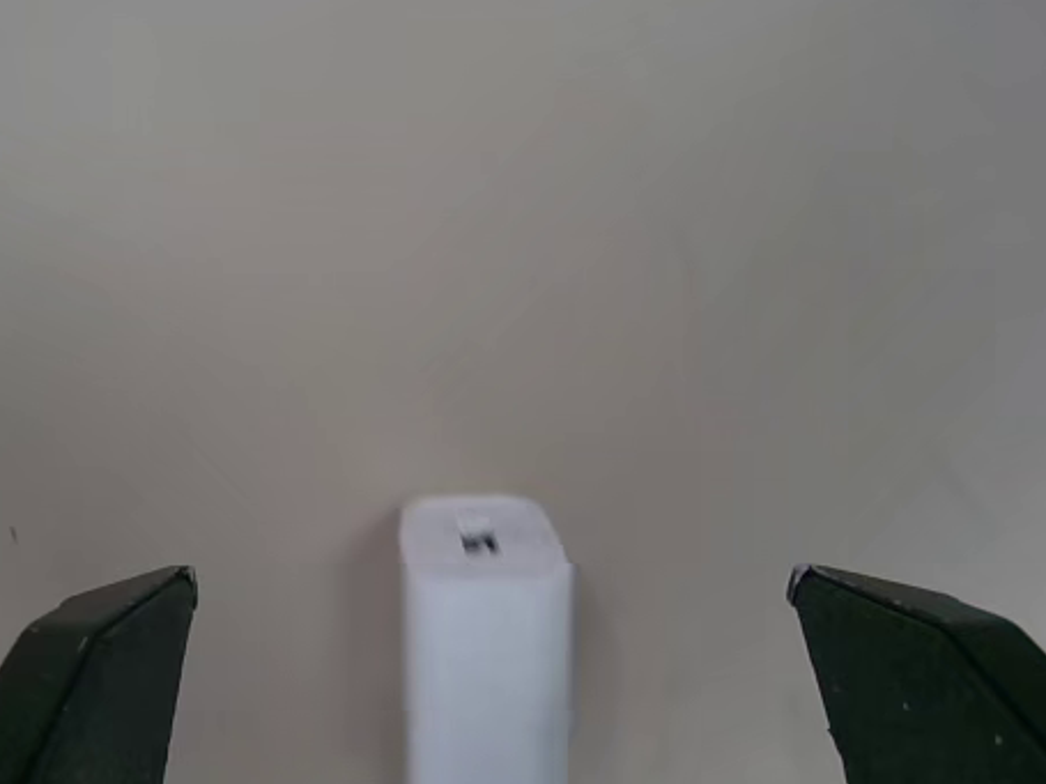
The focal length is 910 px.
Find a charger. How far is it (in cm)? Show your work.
Position in the image: (488, 686)
Edges: (403, 688), (570, 683)
Apparent size = √((570 - 403)² + (688 - 683)²) = 167 px
Physical size ≈ 2.3 cm
Depth = focal length · physical size / apparent size = 910 · 2.3 / 167 = 12.5 cm
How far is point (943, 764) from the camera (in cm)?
7.6
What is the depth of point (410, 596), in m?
0.121
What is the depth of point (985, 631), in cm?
7.6
